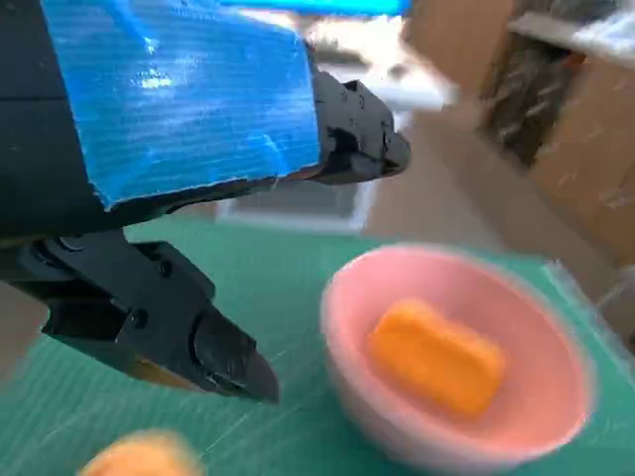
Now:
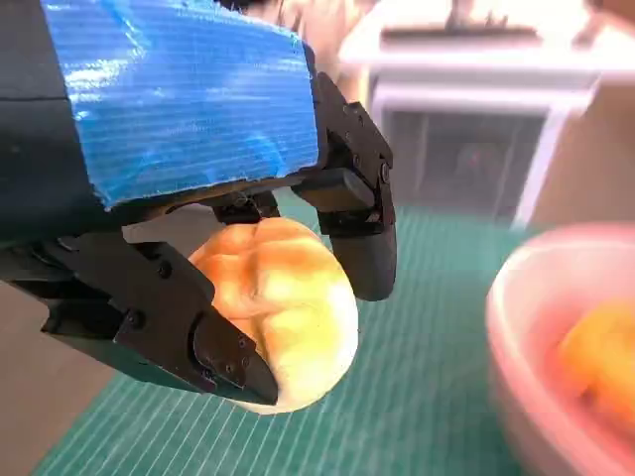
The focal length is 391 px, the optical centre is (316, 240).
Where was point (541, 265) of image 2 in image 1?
[380, 269]
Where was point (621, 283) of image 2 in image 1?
[430, 278]
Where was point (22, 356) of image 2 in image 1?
out of view
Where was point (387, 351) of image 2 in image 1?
[271, 343]
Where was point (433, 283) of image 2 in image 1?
[304, 283]
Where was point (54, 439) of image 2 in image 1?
out of view
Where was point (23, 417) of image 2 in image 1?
out of view
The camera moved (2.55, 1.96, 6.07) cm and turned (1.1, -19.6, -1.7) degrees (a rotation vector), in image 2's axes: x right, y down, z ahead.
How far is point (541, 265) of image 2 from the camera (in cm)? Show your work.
Same point in image 1: (380, 269)
Lens distortion: small
With the camera's turn undone = (380, 269) rotated by (-1.1, 19.6, 1.7) degrees = (531, 285)
Disparity in y = 285 - 265 = 20 px
Pixels from centre = 285 - 240 = 45 px
Depth = (focal length * move down - pixels from centre * move ahead) / disparity = (391 * 1.96 - 45 * 6.07) / 20 = (766.36 - 273.15) / 20 = 493.21 / 20 = 24.7 cm
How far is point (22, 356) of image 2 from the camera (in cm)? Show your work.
Same point in image 1: out of view, so can't triangulate
Estimated depth: about 30.5 cm
